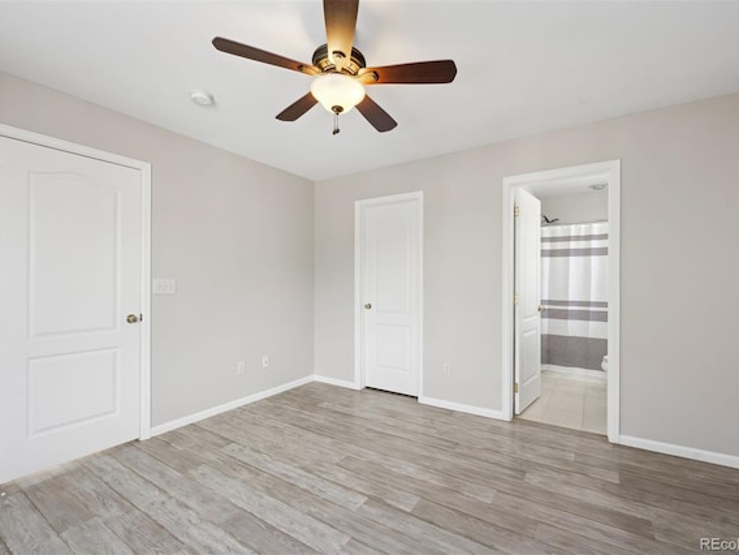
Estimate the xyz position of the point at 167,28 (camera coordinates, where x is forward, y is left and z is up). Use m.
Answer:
(1.78, 1.03, 1.27)

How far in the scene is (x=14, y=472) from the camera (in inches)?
85.6

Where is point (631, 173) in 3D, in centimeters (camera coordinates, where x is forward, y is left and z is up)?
(268, -200, 79)

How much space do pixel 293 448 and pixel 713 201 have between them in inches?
137

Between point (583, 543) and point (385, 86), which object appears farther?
point (385, 86)

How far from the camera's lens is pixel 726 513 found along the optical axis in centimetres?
190

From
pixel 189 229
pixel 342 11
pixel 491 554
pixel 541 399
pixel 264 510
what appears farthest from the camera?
pixel 541 399

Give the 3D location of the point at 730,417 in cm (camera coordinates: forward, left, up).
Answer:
(237, -244, -95)

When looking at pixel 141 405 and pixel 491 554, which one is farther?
pixel 141 405

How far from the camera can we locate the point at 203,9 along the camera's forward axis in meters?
1.66

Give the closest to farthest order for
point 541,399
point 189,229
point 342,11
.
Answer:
point 342,11, point 189,229, point 541,399

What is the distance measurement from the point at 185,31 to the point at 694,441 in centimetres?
411

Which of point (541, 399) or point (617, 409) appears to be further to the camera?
point (541, 399)

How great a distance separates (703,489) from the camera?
6.96 ft

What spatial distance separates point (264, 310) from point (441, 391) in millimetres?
2055

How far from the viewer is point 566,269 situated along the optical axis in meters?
5.03

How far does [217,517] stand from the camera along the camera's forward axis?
189 cm

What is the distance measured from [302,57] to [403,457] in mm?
2696

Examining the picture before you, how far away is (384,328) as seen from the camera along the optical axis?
4008 mm

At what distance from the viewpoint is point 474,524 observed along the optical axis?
1834 millimetres

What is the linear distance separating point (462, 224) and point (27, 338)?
11.3 feet

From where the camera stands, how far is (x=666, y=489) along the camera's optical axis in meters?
2.13

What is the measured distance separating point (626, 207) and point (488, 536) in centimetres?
247
